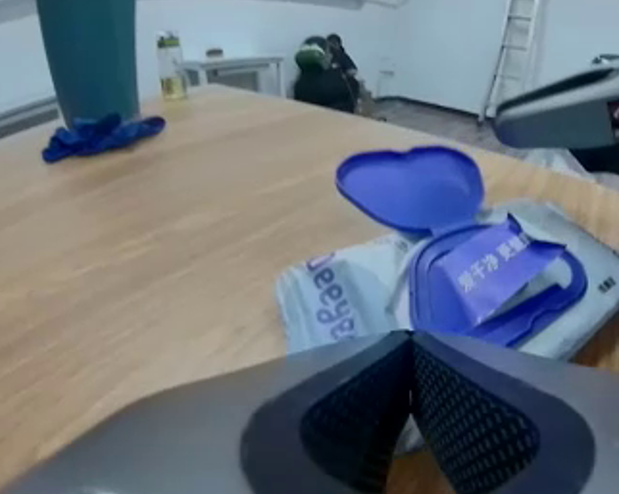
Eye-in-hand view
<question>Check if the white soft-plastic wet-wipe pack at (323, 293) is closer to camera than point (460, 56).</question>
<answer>yes</answer>
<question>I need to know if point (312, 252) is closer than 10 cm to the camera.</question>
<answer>no</answer>
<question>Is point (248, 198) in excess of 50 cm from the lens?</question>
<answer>no</answer>
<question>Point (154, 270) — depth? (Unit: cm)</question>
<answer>20.4 cm</answer>
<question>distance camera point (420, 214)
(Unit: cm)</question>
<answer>16.1 cm</answer>
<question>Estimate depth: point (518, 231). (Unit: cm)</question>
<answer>13.5 cm</answer>
